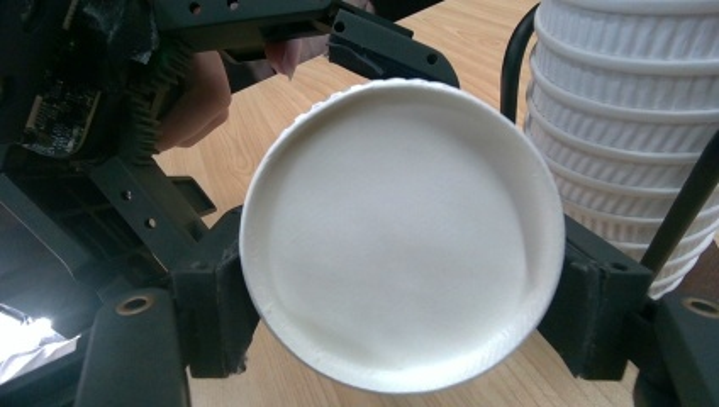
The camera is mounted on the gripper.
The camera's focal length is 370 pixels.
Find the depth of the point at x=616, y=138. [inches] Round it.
5 inches from the camera.
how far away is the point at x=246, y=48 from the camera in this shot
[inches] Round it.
About 5 inches from the camera.
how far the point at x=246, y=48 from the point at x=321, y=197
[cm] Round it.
approx 9 centimetres
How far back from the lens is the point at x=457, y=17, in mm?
Close to 475 millimetres.
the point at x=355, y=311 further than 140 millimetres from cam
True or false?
false
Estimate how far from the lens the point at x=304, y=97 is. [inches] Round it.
17 inches, roughly.
